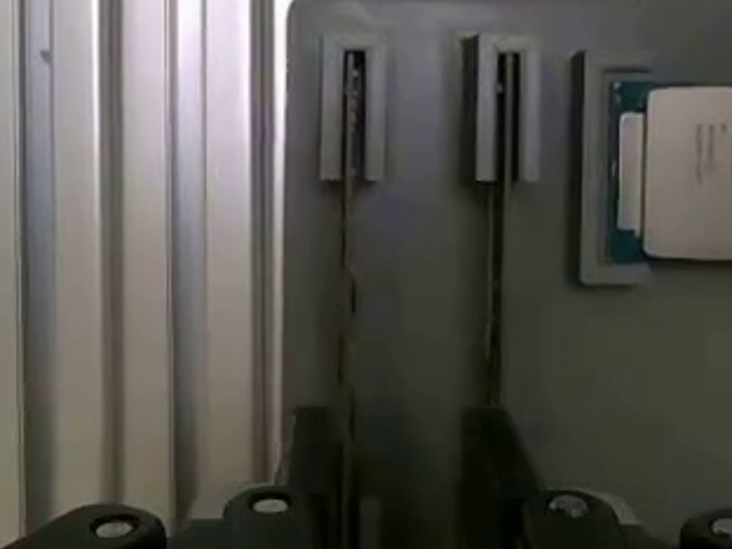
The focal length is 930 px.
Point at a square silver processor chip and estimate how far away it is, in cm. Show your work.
Position in the image: (719, 144)
Opposite edges: (719, 87), (719, 259)
Span in the image = 259 − 87 = 172 px
Physical span ≈ 4.2 cm
Depth = focal length × physical span / span in the image = 930 × 4.2 / 172 = 22.7 cm
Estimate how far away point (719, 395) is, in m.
0.238
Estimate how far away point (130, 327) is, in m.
0.246
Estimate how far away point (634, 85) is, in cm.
22.7
